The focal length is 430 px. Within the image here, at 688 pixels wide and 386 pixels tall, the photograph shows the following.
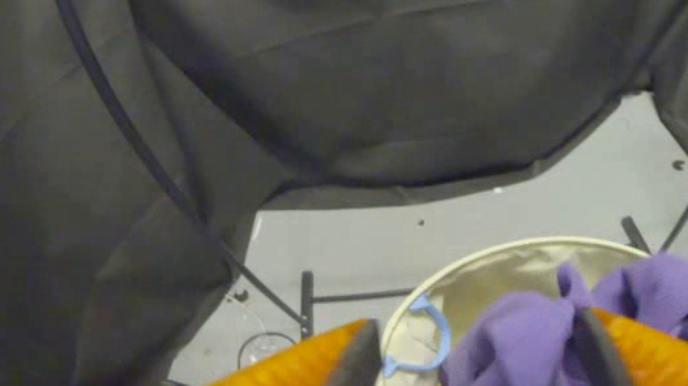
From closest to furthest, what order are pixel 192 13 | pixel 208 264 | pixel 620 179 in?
pixel 192 13, pixel 620 179, pixel 208 264

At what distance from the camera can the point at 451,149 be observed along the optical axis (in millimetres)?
1124

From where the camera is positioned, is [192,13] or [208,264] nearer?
[192,13]

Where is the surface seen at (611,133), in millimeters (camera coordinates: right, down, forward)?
(842, -191, 1114)

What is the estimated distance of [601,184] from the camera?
40.85 inches

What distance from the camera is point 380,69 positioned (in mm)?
943

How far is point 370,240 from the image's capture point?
1195 mm

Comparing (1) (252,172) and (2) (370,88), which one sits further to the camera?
(1) (252,172)

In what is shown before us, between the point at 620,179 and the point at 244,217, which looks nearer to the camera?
the point at 620,179

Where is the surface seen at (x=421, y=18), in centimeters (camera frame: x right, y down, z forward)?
(15.7, -43.5, 83.6)

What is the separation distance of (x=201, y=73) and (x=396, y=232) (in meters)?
0.71

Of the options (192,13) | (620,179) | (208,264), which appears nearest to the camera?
(192,13)

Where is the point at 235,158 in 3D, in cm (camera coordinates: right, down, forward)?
(-31.6, -10.0, 118.2)

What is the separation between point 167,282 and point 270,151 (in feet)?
1.73

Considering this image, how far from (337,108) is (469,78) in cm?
34.4

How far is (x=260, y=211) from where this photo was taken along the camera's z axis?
4.496 ft

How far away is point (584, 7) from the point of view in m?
0.77

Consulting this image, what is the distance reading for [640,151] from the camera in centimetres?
104.7

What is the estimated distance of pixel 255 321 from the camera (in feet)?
3.85

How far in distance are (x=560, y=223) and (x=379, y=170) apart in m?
0.54

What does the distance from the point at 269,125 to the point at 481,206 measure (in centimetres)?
63.8

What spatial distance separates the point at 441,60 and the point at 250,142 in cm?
60.6

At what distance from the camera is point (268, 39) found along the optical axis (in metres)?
0.90
